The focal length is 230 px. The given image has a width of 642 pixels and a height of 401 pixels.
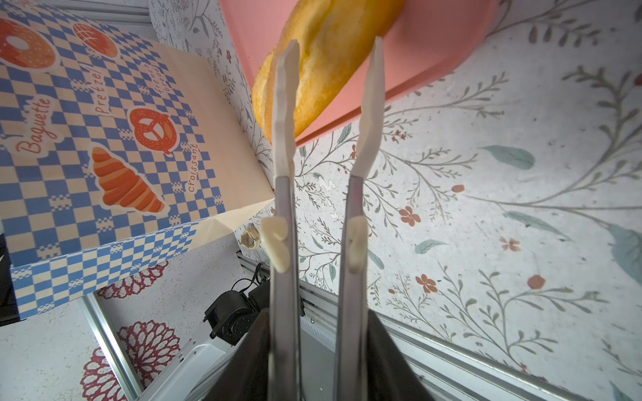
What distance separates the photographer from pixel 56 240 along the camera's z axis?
18.3cm

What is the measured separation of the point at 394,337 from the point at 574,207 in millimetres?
222

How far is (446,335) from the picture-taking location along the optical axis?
21.1cm

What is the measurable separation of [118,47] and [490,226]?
429 mm

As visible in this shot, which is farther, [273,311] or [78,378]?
[78,378]

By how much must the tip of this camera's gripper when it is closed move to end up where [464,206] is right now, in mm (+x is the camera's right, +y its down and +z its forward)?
(105, -43, 66)

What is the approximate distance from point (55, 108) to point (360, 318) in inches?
12.33

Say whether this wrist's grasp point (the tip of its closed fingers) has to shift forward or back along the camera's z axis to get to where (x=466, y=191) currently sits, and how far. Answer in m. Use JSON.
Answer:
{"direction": "forward", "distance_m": 0.062}

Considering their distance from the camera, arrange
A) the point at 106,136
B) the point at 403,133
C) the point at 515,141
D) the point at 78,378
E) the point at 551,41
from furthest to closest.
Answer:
1. the point at 78,378
2. the point at 106,136
3. the point at 403,133
4. the point at 515,141
5. the point at 551,41

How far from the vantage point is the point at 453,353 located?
21.1 cm

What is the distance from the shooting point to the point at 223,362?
0.44 metres

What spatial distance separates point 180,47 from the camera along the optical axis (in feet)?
1.68

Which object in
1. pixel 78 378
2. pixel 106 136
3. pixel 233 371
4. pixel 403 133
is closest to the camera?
pixel 233 371

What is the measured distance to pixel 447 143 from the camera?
15.5cm

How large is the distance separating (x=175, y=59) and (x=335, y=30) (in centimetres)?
33.2

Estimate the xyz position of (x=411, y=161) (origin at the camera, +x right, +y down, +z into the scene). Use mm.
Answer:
(74, -25, 180)

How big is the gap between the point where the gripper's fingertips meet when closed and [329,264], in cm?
23.9

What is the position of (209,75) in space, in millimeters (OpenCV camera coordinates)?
(-193, -197, 395)

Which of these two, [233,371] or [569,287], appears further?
[569,287]

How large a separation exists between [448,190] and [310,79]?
12.2cm

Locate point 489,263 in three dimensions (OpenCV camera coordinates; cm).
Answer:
(12.2, 4.6, 16.1)

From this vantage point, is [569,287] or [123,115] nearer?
[569,287]

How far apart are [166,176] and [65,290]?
0.17m

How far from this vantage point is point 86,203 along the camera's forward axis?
20.4 cm

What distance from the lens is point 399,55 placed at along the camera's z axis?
15.7 cm

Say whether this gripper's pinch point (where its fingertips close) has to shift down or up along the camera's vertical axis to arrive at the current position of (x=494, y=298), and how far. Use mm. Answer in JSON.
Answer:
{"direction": "down", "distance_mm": 21}

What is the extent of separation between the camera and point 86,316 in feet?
1.82
